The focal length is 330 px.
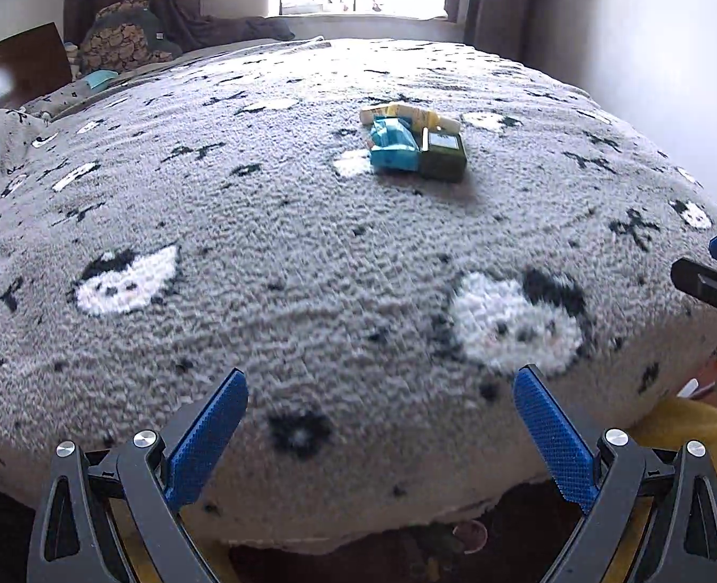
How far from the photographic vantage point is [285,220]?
0.718 feet

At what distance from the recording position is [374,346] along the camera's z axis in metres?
0.159

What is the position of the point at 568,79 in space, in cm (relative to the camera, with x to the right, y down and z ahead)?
(110.2, -113.0, 121.6)

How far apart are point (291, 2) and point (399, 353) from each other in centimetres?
196.9

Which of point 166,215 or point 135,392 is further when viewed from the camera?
point 166,215

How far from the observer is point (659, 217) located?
0.234m

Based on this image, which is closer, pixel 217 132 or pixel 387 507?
pixel 387 507

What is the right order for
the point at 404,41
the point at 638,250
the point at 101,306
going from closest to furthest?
the point at 101,306
the point at 638,250
the point at 404,41

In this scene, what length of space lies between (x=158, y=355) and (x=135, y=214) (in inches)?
6.12

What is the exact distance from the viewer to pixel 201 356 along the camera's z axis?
15.4cm

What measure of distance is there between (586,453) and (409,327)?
111mm

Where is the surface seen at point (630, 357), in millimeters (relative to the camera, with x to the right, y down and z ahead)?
(179, 47, 160)

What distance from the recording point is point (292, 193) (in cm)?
24.0

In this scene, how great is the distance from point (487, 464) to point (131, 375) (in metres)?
0.201

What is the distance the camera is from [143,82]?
704 mm

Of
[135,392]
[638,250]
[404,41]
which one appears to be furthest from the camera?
[404,41]

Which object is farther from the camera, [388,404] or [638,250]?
[638,250]

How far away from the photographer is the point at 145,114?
458 mm

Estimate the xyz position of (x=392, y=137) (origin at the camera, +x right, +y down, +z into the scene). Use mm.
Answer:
(29, -139, 273)

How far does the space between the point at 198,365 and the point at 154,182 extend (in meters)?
0.226

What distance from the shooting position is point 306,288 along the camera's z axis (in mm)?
180

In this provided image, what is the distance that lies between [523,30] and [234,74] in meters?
1.616

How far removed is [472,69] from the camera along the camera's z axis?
60.7 cm
